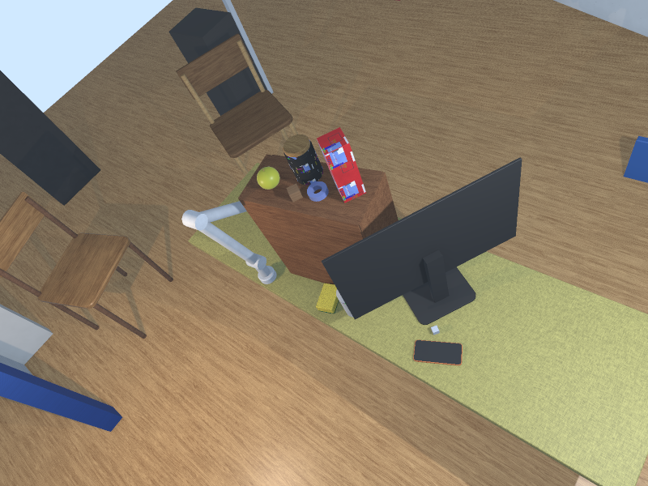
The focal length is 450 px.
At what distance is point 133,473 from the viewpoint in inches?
87.48

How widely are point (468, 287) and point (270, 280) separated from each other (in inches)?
30.20

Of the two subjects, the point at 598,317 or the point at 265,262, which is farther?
the point at 265,262

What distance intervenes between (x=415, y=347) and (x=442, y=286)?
227 mm

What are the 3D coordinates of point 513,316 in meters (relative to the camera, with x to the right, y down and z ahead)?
(0.626, 0.241, 1.487)

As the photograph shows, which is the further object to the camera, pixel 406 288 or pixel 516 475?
pixel 516 475

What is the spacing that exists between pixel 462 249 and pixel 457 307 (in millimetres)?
228

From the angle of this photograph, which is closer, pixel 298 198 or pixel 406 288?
pixel 298 198

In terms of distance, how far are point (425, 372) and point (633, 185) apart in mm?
1640

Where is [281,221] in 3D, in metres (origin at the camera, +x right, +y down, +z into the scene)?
(-0.138, -0.070, 1.463)

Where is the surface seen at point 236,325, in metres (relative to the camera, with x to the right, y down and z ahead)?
(-0.491, 0.460, 2.523)

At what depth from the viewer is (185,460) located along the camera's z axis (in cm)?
218.1

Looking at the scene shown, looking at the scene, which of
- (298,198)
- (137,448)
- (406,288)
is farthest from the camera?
(137,448)

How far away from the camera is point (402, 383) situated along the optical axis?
2.08 m

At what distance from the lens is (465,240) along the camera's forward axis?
4.620 ft

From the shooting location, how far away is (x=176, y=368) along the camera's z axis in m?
2.48

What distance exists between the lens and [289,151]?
4.291 ft

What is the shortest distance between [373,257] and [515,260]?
126.0 cm

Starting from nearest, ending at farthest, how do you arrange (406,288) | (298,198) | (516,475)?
(298,198) < (406,288) < (516,475)

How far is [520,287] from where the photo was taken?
1535 millimetres

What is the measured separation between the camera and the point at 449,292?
159.0 cm

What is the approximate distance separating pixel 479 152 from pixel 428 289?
1.40 m

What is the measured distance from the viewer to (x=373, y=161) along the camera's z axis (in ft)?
9.53
